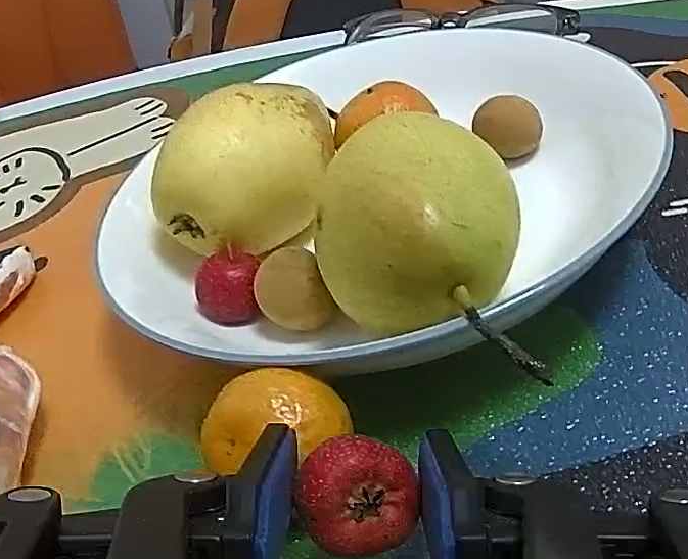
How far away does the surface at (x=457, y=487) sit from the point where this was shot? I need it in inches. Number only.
4.2

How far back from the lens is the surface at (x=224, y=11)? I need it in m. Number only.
0.737

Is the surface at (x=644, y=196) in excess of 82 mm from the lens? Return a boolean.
True

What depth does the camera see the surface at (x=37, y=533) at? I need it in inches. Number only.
3.2

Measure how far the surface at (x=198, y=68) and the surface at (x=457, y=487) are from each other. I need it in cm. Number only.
45.3

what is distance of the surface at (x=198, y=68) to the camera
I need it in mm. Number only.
507

